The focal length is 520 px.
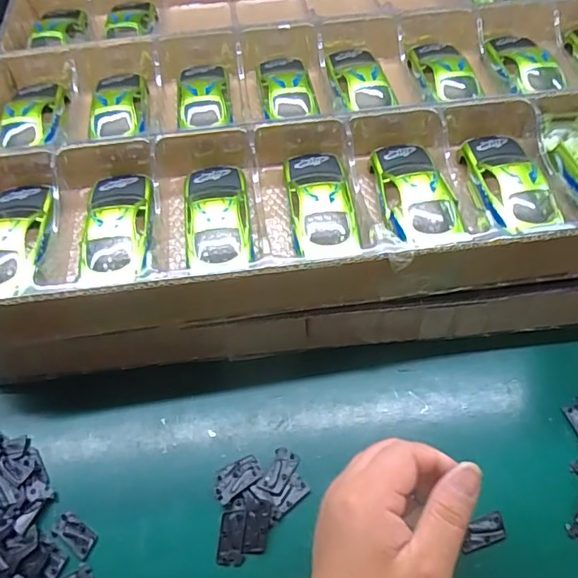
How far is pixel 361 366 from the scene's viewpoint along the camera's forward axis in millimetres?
433

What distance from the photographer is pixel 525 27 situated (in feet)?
1.743

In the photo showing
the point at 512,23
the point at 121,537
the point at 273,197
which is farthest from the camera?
the point at 512,23

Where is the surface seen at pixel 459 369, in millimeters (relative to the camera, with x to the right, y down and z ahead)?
(139, 65, 427)

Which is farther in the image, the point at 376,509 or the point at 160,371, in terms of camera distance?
the point at 160,371

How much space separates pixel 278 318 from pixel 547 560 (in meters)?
0.246

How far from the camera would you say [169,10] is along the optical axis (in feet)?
1.978

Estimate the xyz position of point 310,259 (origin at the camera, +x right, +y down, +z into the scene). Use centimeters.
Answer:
(1.5, -2.1, 36.9)

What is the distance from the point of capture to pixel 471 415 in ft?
1.333

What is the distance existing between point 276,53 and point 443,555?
0.468 meters

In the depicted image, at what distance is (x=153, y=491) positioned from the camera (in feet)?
1.255

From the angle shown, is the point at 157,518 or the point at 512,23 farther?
the point at 512,23

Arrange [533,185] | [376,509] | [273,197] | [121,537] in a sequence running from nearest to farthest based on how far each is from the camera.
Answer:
[376,509] < [121,537] < [533,185] < [273,197]

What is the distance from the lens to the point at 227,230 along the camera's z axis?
0.395 meters

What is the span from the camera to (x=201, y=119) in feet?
1.612

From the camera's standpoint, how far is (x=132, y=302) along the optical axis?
1.188 feet

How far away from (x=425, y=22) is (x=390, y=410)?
1.407ft

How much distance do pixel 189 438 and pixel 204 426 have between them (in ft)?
0.047

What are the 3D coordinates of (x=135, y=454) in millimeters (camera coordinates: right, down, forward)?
(-117, 126, 400)

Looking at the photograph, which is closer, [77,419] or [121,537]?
[121,537]

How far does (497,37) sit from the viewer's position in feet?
1.797

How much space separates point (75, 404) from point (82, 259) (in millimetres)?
120

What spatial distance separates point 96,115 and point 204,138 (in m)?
0.113
